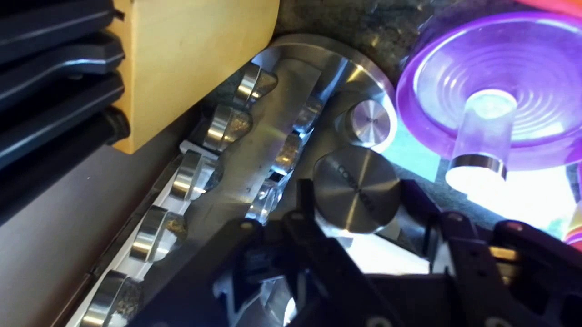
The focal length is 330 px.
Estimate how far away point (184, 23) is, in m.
0.183
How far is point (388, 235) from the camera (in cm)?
56.9
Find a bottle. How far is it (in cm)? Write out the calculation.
Pixel: (357, 189)
Opposite edges: (356, 146), (356, 233)
Size in pixels = 233 - 146 = 87 px
Physical size: about 4.2 cm
Distance from the camera = focal length * physical size / size in pixels = 330 * 4.2 / 87 = 15.9 cm
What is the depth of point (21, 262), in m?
0.327
